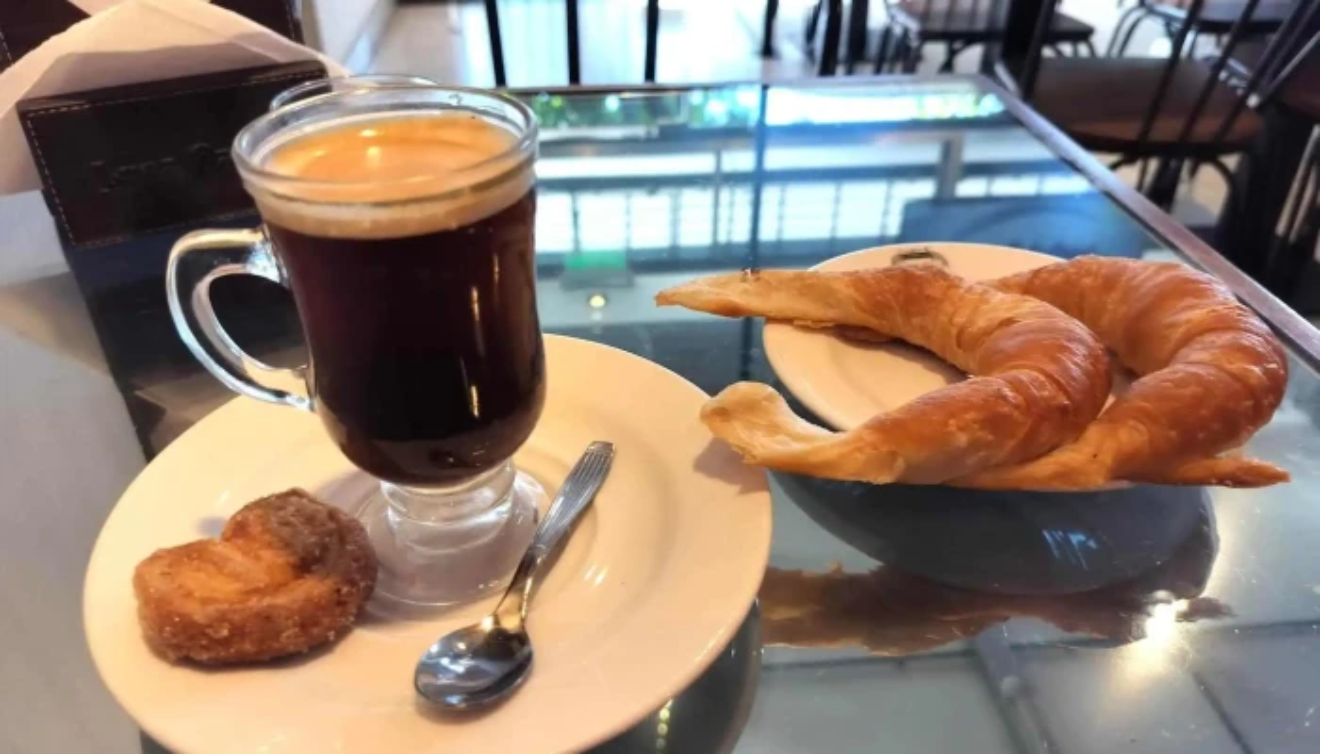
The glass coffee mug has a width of 0.09 m.
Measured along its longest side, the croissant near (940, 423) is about 0.13 m.
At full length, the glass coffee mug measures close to 0.14 m.
